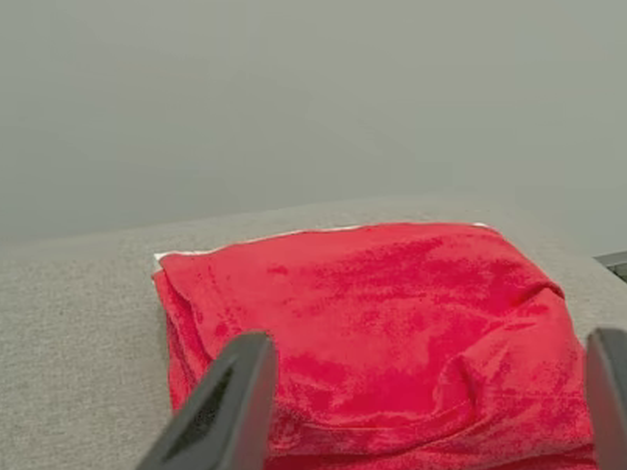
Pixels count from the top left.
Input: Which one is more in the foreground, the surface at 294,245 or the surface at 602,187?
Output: surface at 294,245
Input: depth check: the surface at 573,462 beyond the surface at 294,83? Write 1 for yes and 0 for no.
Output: 0
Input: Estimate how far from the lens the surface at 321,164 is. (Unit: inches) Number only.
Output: 33.6
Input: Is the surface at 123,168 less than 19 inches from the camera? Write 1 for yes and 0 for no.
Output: 0
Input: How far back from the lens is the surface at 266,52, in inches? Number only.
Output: 31.2
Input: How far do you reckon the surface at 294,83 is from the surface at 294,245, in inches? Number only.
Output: 18.9
